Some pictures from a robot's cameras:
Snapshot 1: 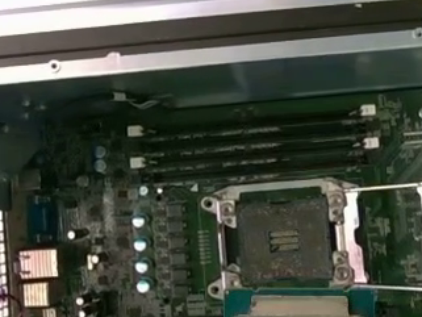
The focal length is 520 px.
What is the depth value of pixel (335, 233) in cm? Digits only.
32.5
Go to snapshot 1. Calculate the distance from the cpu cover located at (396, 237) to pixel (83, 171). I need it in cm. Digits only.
20.8
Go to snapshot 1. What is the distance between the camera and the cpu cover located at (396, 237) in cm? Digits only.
32.6
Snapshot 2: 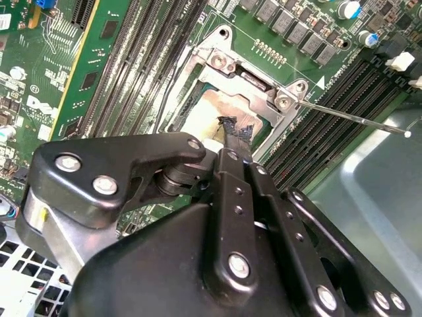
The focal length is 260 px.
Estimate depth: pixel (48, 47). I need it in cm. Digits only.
14.7
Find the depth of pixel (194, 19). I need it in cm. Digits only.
13.9
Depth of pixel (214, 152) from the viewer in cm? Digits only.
13.0
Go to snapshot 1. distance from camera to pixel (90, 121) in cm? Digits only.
35.4
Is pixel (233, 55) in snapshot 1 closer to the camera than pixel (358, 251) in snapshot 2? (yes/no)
No.
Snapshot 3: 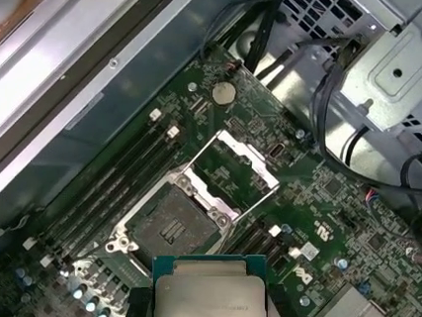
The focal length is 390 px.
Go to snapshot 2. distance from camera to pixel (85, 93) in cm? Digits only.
14.7
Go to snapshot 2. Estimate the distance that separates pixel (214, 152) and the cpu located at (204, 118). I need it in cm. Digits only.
3.9
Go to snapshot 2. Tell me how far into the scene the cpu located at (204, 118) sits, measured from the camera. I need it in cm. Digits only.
16.2
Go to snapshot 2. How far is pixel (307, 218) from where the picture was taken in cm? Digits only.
10.9
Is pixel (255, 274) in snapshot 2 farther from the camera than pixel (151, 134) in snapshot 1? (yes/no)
No.
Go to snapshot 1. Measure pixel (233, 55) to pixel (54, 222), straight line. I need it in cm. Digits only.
20.9
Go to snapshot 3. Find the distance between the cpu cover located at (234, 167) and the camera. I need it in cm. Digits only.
33.8
